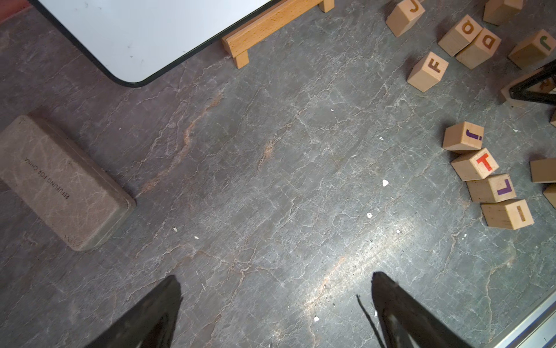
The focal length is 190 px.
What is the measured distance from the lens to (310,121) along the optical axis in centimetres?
27.8

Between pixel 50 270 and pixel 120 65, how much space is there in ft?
0.823

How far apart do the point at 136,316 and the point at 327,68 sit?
0.317 metres

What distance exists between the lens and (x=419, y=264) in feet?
0.858

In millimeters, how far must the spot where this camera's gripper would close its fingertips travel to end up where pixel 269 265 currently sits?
170

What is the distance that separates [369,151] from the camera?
0.277 metres

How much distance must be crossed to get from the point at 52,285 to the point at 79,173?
0.139 meters

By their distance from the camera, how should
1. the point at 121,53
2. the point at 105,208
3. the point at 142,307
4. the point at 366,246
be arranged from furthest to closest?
the point at 366,246 > the point at 105,208 > the point at 121,53 > the point at 142,307

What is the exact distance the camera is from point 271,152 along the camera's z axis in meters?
0.270

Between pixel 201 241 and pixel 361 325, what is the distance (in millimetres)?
230

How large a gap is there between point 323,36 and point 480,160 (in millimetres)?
265

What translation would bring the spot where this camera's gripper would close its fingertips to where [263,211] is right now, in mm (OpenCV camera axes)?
(-16, -2, 165)

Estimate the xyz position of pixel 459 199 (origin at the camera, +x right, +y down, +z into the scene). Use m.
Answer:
(0.258, 0.036, 0.274)

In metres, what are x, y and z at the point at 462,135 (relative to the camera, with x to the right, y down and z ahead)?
(0.244, -0.045, 0.255)

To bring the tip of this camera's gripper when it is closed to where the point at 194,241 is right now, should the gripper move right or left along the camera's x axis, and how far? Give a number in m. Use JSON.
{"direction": "left", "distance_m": 0.105}

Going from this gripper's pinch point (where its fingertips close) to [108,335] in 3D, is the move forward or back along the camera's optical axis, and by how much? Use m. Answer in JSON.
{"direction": "back", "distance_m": 0.033}

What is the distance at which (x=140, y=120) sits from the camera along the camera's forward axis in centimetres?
26.7

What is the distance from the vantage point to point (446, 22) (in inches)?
12.04

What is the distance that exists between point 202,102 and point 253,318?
0.276 metres

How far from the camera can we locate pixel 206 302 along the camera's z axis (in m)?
0.245

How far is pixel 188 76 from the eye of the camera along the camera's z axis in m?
0.277

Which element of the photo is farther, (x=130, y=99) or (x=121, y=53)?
(x=130, y=99)

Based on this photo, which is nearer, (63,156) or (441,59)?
(63,156)

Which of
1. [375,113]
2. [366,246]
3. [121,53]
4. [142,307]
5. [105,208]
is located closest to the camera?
[142,307]

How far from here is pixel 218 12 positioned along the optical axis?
0.703 feet

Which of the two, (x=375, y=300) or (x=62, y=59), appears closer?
(x=375, y=300)

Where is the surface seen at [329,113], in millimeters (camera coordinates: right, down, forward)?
(78, -80, 281)
